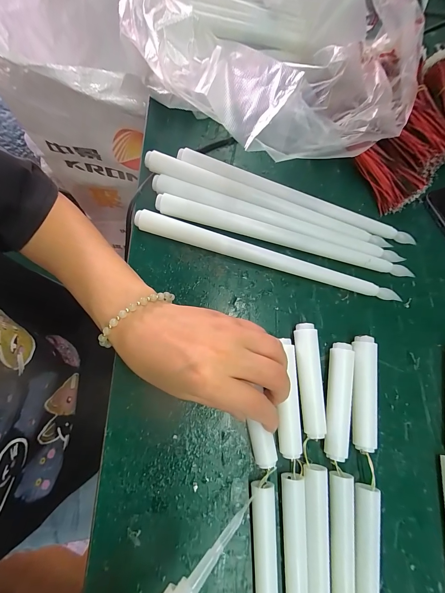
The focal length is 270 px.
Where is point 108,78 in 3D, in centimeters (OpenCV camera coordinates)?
(-14.9, -28.6, 34.8)

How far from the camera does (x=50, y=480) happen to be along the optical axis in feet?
1.089

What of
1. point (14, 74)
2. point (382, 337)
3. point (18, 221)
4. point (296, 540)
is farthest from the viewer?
point (14, 74)

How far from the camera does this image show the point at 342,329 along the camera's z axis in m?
0.243

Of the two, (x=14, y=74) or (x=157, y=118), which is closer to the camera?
(x=157, y=118)

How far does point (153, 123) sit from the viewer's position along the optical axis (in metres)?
0.320

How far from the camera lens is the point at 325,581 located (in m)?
0.190

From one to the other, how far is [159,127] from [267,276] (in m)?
0.230

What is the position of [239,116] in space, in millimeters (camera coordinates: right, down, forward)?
(13, -139, 205)

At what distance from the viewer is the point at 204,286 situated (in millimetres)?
250

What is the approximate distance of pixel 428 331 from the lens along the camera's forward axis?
0.807 feet

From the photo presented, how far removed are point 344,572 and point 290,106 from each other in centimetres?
33.3

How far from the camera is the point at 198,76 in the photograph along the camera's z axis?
218 millimetres

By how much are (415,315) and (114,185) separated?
0.617 m

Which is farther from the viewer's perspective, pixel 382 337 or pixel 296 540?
pixel 382 337

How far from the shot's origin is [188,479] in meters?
0.202

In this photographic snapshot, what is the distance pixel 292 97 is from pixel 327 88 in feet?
0.102

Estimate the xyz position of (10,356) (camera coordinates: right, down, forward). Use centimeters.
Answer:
(-19.3, 5.5, 24.2)

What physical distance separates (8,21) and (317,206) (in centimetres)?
54.4

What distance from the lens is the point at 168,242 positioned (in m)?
0.261

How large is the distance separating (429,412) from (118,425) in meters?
0.259

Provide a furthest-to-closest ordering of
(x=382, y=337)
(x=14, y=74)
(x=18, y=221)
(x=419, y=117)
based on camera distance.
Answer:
(x=14, y=74) → (x=419, y=117) → (x=382, y=337) → (x=18, y=221)
